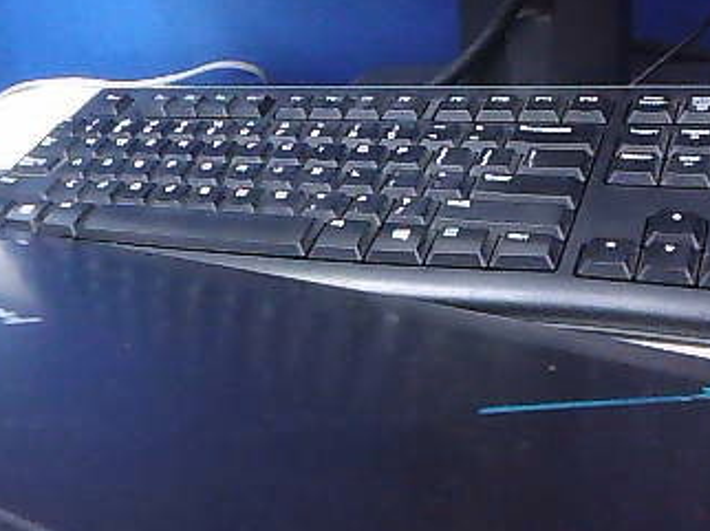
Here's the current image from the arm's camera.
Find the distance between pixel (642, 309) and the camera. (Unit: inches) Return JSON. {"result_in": 13.3}
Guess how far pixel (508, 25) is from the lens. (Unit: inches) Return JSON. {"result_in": 18.5}
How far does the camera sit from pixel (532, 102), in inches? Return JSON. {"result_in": 17.7}
